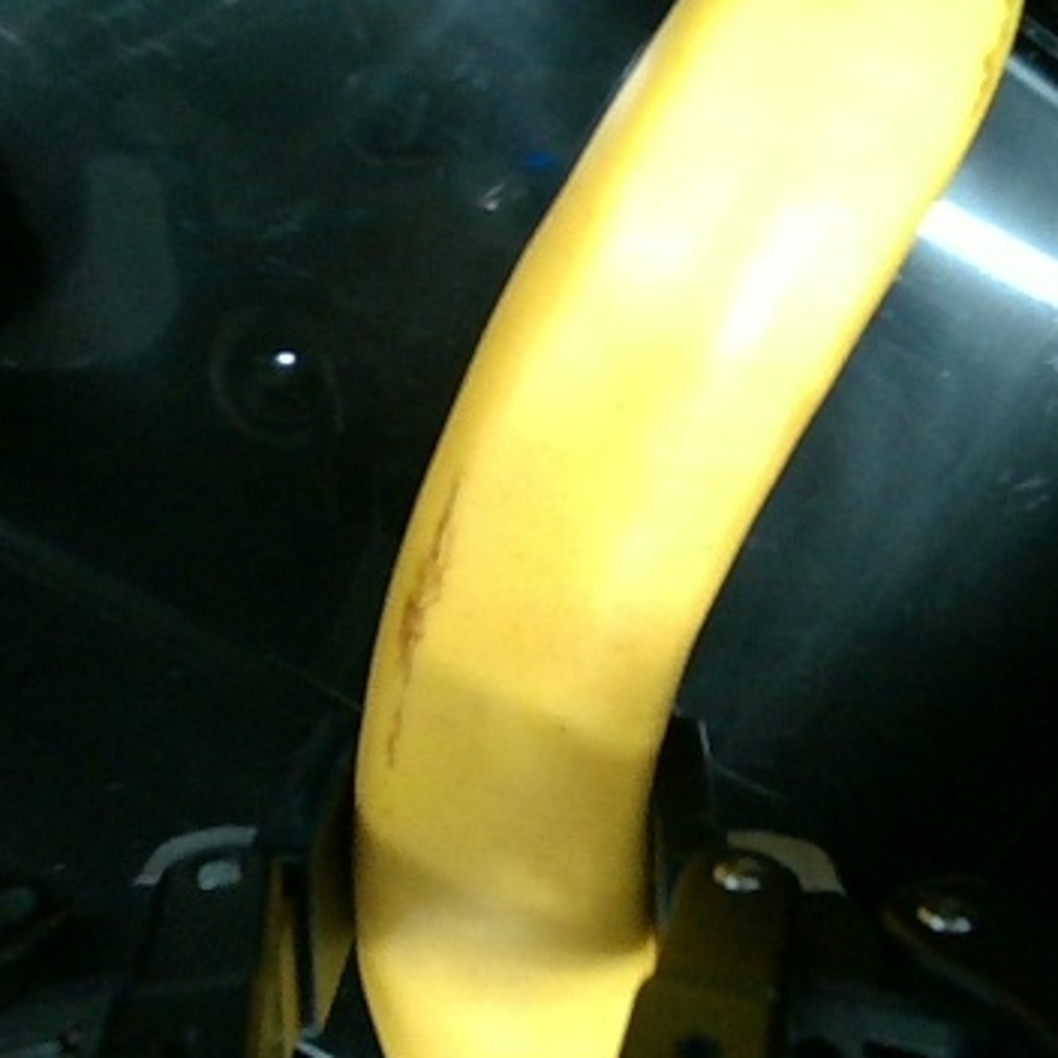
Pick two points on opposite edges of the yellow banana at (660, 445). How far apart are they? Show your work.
Physical size ≈ 3.4 cm
Edge pixels: (470, 371), (767, 487)
Size in the image = √((767 − 470)² + (487 − 371)²) = 319 px
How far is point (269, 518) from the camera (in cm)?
19.2
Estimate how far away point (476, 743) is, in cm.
12.6
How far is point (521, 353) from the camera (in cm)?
11.9
